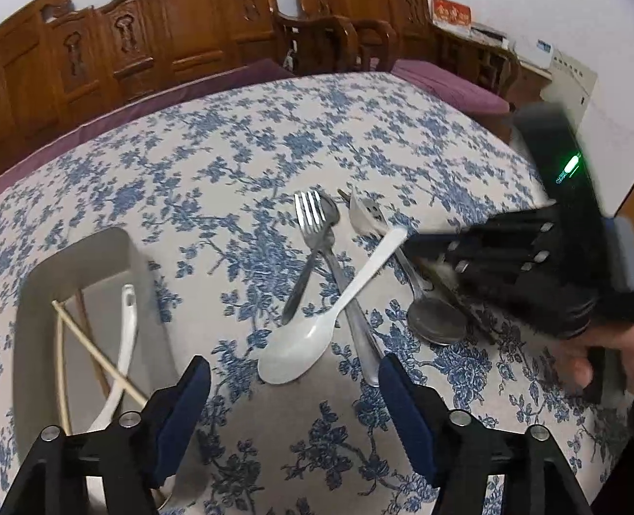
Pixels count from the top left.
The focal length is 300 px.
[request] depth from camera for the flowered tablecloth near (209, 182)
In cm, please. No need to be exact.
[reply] 32 cm
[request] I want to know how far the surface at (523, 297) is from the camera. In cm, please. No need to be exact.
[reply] 12 cm
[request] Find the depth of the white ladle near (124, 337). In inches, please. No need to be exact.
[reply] 7 in
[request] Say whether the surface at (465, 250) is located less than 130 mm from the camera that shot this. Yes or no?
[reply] No
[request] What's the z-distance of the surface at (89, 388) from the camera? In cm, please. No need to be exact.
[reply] 16 cm
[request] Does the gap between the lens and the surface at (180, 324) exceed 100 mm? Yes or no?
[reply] Yes
